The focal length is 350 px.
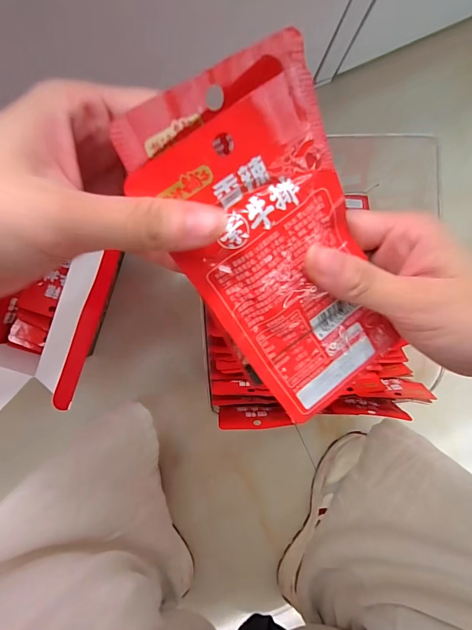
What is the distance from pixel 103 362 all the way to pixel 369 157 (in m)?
0.461

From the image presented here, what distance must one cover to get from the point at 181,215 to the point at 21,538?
0.191 metres

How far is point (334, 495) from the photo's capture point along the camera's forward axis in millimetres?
447

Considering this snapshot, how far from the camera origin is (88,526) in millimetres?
243

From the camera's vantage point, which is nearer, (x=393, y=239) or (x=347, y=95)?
(x=393, y=239)

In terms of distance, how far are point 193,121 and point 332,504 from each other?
46.3 cm

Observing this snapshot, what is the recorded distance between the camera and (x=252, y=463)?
49.8cm

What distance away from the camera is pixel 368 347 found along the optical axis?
194 millimetres

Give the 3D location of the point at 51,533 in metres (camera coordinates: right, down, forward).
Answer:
(-0.108, 0.128, 0.206)

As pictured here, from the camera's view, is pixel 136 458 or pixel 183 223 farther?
pixel 136 458

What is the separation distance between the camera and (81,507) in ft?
0.780

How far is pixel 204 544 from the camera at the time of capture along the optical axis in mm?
493

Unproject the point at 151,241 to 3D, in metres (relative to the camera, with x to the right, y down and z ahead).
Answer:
(-0.030, -0.026, 0.123)

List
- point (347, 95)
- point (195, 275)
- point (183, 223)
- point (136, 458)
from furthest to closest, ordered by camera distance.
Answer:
point (347, 95) → point (136, 458) → point (195, 275) → point (183, 223)

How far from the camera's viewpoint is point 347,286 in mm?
158

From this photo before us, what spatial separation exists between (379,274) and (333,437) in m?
0.413

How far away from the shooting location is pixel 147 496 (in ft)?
1.150

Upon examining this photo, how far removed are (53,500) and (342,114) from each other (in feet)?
1.729

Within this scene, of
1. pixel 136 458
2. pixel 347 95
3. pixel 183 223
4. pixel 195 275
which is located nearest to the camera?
pixel 183 223

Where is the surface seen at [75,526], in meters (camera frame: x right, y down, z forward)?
(-0.104, 0.136, 0.227)

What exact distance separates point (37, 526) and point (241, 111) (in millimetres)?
235

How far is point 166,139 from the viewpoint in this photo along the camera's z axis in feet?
0.416

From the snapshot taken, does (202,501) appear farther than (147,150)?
Yes
